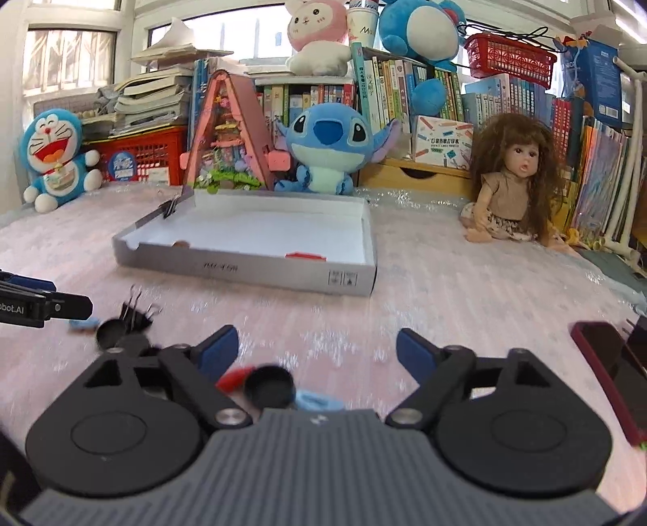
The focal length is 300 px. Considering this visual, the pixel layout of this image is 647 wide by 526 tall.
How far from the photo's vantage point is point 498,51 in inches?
17.55

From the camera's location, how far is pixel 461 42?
1.779 feet

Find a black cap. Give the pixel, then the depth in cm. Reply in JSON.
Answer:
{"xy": [269, 387], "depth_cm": 17.7}

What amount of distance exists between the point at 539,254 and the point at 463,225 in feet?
0.49

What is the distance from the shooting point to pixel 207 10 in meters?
0.63

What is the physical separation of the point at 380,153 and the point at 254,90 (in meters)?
0.27

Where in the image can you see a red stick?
(305, 256)

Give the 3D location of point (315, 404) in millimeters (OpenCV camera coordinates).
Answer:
(-3, 89, 167)

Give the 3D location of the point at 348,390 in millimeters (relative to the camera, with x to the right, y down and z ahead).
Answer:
(20, 92, 192)

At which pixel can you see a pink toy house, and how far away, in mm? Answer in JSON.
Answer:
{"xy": [227, 138], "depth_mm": 494}

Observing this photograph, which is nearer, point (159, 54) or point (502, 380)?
point (502, 380)

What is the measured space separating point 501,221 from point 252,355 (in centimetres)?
47.1

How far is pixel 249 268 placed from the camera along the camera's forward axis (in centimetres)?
28.6

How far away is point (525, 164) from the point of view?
397mm

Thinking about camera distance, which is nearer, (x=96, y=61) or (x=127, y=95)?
(x=127, y=95)

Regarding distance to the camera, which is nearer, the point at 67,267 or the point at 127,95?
the point at 67,267

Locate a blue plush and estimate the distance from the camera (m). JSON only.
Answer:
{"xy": [324, 150], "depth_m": 0.460}

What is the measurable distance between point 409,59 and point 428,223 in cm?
36.4

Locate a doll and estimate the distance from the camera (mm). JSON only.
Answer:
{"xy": [512, 178], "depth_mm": 434}

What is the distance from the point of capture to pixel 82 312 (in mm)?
186

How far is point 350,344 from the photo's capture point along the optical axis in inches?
9.18

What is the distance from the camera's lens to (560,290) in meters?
0.31

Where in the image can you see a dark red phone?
[607,364]
